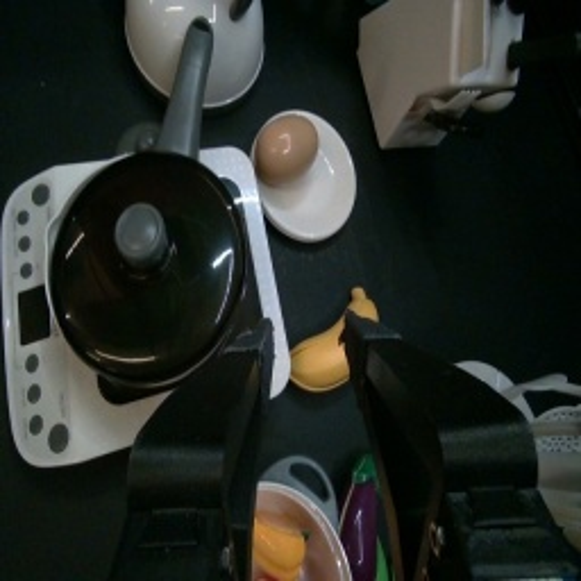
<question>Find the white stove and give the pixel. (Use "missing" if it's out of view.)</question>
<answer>x=35, y=262</answer>
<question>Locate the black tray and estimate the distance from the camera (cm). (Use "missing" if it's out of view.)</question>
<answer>missing</answer>
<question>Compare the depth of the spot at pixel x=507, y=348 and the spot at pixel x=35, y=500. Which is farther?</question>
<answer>The spot at pixel x=507, y=348</answer>
